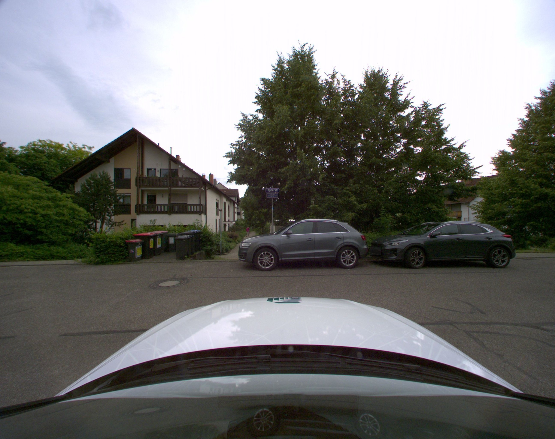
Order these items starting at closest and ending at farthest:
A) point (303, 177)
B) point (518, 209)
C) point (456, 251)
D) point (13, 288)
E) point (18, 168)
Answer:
point (13, 288) < point (456, 251) < point (303, 177) < point (518, 209) < point (18, 168)

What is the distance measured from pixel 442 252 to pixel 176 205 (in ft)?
72.9

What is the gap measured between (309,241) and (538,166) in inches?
673

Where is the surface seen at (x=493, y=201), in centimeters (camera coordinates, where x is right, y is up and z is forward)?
(1602, 123, 1567)

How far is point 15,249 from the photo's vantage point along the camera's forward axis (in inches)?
392

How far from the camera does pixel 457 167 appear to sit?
434 inches

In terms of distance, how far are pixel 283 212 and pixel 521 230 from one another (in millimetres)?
18858

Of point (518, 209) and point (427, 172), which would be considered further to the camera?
point (518, 209)

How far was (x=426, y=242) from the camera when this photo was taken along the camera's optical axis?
6.52 m

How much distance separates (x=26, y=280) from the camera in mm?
5493

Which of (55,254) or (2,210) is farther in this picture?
(55,254)

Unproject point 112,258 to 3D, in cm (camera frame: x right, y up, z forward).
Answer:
(-660, -154, 809)

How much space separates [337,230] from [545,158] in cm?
1643

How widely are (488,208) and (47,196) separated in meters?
29.4

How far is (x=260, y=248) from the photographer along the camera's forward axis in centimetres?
666

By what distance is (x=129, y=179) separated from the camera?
2266cm

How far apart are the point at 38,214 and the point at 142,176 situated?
1241cm

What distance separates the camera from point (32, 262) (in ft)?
28.8

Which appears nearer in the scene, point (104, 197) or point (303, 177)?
point (303, 177)

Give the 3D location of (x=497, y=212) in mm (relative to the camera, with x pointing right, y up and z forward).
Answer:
(15662, 395, 15063)

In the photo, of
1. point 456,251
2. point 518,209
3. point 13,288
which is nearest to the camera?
point 13,288

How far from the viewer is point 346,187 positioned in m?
12.1

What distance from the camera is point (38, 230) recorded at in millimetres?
11189
